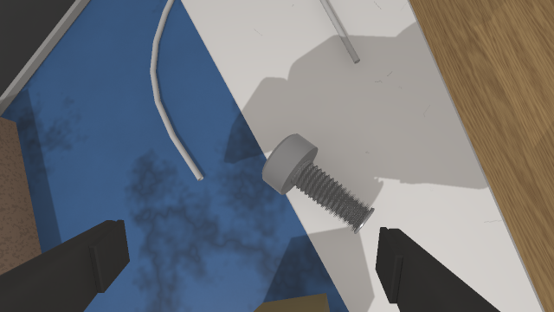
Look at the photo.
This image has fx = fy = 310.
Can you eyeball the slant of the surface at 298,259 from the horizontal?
0°.
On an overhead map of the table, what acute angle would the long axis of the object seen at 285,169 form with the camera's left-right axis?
39°.
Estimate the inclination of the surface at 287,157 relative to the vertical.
88°.
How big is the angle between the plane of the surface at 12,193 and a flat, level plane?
90°.
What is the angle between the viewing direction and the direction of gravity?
17°.
